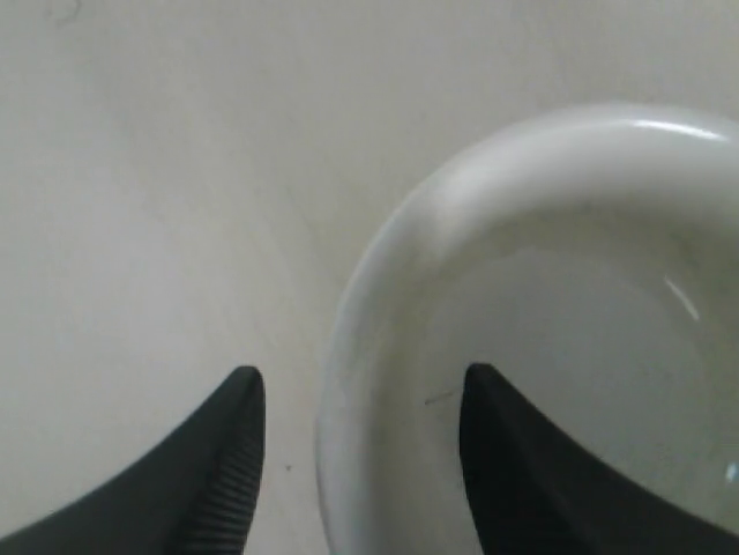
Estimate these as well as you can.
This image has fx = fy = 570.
Q: Depth estimate for the white bowl seen at (544, 300), please. (Unit: inches) Tell me briefly.
A: Looks like 6.2 inches.
Q: Judging from the image, how far is the white bowl seen at (544, 300) from the surface at (312, 530), in inches? Answer in a sentence.
A: My estimate is 3.4 inches.
Q: Which object has the greater depth, the surface at (312, 530) or the surface at (731, 56)? Answer in a sentence.
A: The surface at (731, 56) sits farther back.
Q: I need to know which of the surface at (708, 43) and the surface at (50, 404) is farther from the camera. Tell me briefly.
A: Farther: the surface at (708, 43)
Q: Quick check: how far is the surface at (373, 183) from the surface at (708, 43), in inches? Tell me briefly.
A: ~4.5 inches
Q: So how far away from us is the surface at (373, 183) in this picture, in inches? Tell me briefly.
A: Close to 6.4 inches.
Q: distance between the surface at (50, 404) and the surface at (345, 53), in inches? Answer in a sentence.
A: My estimate is 4.9 inches.
Q: I want to know how far the surface at (262, 155) is from the camera. (Unit: inches) Tell me briefly.
A: Close to 6.3 inches.
